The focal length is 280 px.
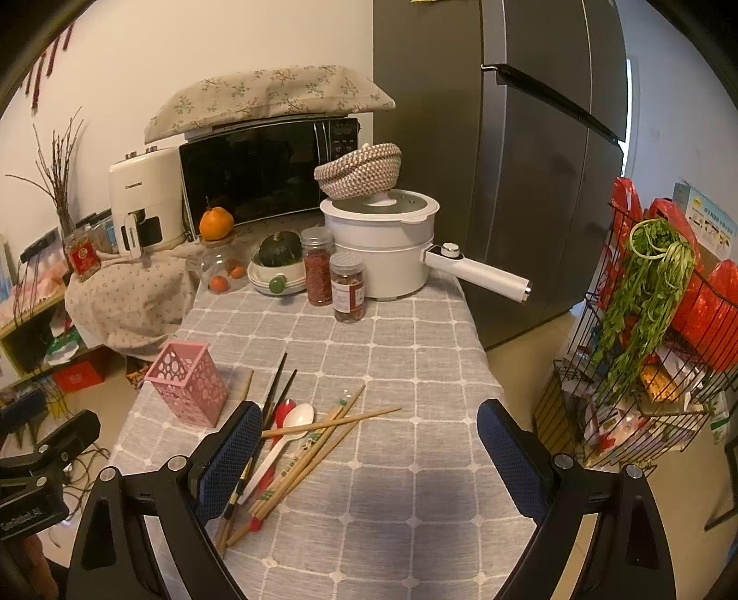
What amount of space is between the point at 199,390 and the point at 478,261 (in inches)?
24.36

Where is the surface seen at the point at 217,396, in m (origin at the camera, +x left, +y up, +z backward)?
(0.218, -0.101, -0.352)

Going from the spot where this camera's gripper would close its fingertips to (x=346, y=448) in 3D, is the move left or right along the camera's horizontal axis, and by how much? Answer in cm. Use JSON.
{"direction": "left", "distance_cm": 3.2}

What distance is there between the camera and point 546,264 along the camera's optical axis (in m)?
0.750

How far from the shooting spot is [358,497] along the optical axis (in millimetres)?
275

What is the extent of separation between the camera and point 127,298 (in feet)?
1.855

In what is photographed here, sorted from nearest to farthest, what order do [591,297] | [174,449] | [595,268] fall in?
[174,449]
[591,297]
[595,268]

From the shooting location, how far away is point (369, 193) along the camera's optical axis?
486mm

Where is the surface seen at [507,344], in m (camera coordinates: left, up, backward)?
(-0.483, -0.068, -0.927)

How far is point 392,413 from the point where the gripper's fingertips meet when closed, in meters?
0.254

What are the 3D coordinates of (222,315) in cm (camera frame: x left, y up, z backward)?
(30.9, 1.8, -53.4)

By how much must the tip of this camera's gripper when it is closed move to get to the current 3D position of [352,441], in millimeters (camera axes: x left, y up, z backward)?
(24, -110, -206)

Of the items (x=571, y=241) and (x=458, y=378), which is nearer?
(x=458, y=378)

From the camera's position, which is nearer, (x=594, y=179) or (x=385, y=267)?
(x=385, y=267)

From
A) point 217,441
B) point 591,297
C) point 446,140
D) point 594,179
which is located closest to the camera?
point 217,441

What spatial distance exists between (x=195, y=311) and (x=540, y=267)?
93.3 cm

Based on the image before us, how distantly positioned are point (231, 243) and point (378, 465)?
0.547 meters

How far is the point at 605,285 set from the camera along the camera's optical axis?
37.7 centimetres

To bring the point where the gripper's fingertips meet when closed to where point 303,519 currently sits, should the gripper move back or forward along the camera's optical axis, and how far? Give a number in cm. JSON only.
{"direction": "forward", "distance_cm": 12.2}

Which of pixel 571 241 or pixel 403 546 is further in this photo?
pixel 571 241

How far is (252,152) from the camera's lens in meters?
0.535

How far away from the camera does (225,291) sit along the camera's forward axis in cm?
60.2

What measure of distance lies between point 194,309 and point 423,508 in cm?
58.8

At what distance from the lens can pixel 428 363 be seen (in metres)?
0.439

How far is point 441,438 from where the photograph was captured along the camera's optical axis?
334mm

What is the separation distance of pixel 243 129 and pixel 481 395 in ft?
2.364

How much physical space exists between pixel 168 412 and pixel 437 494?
15.76 inches
